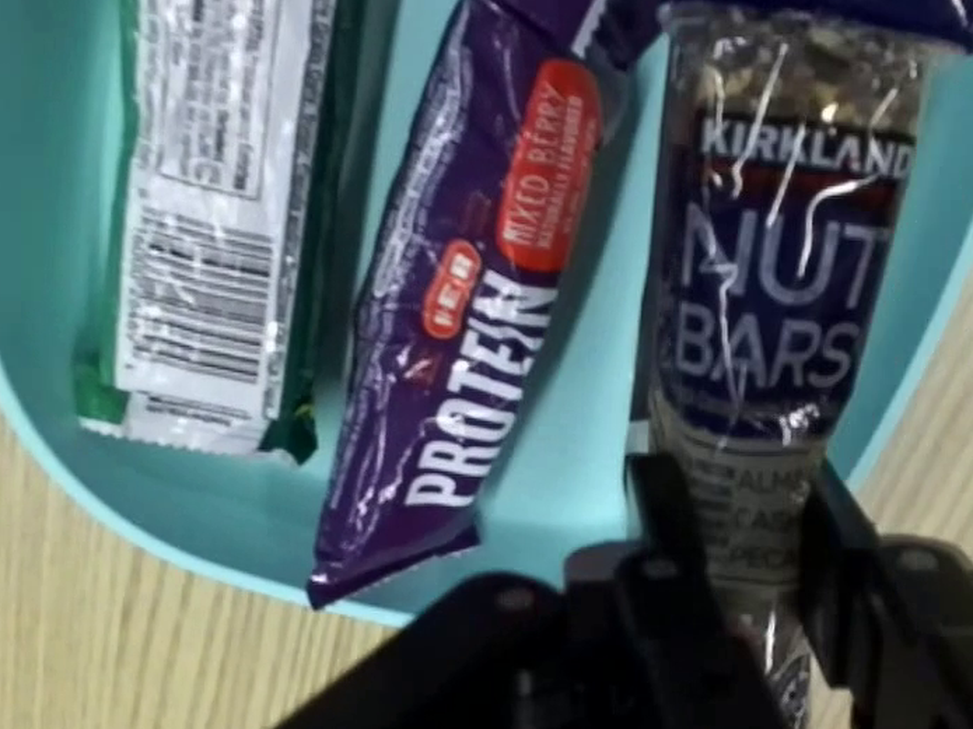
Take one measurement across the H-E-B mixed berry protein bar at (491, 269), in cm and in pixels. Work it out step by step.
Physical size ≈ 3.4 cm
Edges: (380, 231), (557, 292)
Size in the image = sqrt((557 - 380)^2 + (292 - 231)^2) = 187 px
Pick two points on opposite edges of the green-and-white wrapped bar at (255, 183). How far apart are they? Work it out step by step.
Physical size ≈ 3.7 cm
Edges: (122, 170), (334, 192)
Size in the image = sqrt((334 - 122)^2 + (192 - 170)^2) = 213 px
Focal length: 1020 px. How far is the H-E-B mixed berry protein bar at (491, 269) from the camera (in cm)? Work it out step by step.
Distance from the camera = focal length * physical size / size in the image = 1020 * 3.4 / 187 = 18.5 cm
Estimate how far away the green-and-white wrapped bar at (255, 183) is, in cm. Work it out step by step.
Distance from the camera = focal length * physical size / size in the image = 1020 * 3.7 / 213 = 17.7 cm
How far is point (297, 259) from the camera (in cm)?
19.1
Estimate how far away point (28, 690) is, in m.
0.27
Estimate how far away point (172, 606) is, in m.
0.26
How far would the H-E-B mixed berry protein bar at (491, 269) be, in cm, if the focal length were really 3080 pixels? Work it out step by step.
Distance from the camera = focal length * physical size / size in the image = 3080 * 3.4 / 187 = 56.0 cm
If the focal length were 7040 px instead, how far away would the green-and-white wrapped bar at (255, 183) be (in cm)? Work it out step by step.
Distance from the camera = focal length * physical size / size in the image = 7040 * 3.7 / 213 = 122.3 cm
